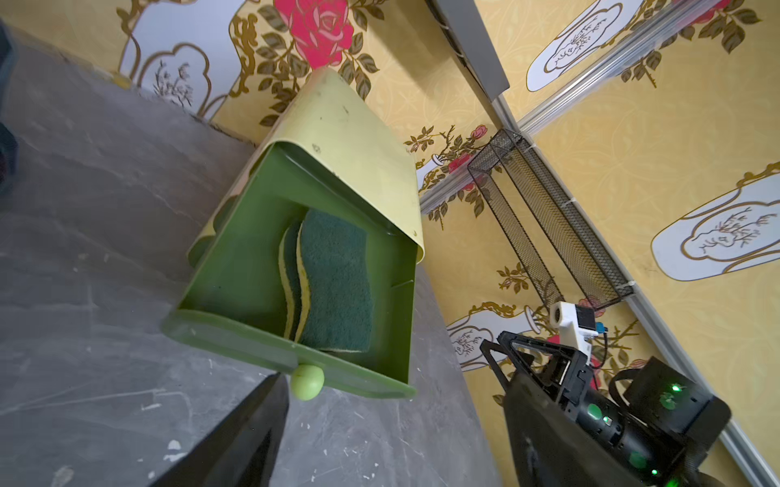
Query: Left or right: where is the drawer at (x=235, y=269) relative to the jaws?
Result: Pretty sure it's left.
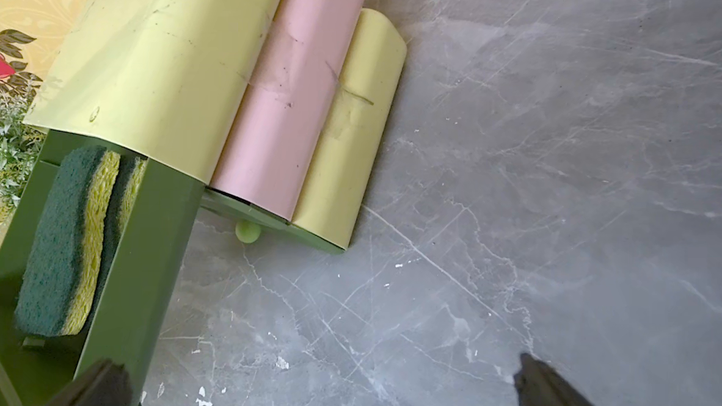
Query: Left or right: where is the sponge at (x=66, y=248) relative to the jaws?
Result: Pretty sure it's left.
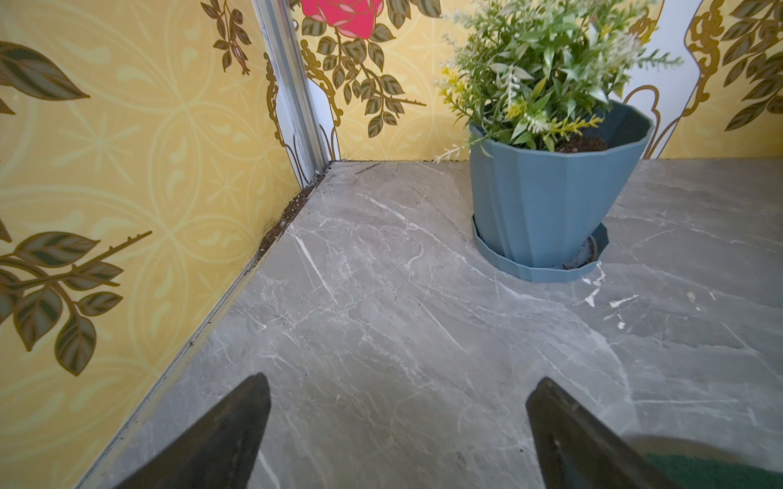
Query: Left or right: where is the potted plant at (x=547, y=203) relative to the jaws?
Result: Pretty sure it's right.
